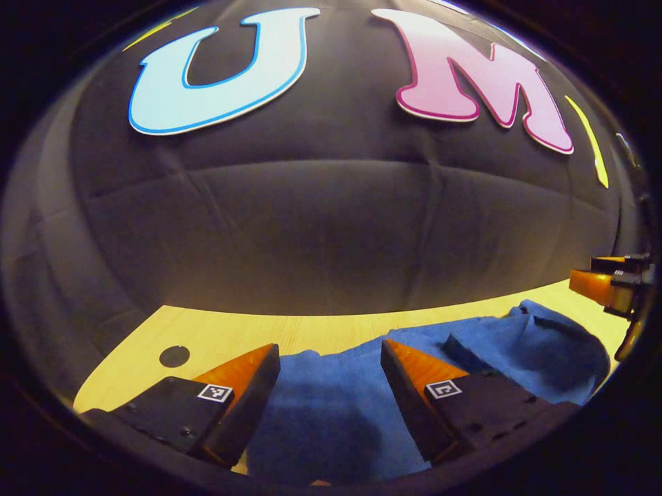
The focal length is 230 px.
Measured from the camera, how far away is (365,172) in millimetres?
245

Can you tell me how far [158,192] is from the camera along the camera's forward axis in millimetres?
257

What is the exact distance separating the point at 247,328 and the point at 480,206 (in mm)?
398

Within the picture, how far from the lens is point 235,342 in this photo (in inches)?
10.62

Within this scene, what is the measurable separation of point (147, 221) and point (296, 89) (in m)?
0.329

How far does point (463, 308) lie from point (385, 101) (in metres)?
0.371

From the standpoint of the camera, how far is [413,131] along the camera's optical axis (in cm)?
22.0

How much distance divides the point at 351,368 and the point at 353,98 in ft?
1.195

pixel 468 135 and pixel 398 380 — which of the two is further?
pixel 468 135

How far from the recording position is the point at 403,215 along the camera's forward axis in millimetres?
264

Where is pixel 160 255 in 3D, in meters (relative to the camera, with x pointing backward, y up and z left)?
(-0.305, -0.014, 0.301)

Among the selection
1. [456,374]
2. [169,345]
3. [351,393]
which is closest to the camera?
[456,374]

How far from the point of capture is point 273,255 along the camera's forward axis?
0.293 meters

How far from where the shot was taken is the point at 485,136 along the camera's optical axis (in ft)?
0.684

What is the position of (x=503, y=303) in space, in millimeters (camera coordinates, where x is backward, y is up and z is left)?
(-299, -112, -315)

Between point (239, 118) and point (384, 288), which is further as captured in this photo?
point (384, 288)

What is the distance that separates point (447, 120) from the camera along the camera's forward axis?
8.12 inches

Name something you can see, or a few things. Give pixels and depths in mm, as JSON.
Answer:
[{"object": "pale wooden table", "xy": [216, 333], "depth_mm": 283}, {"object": "blue knit garment", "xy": [327, 413], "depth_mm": 156}]
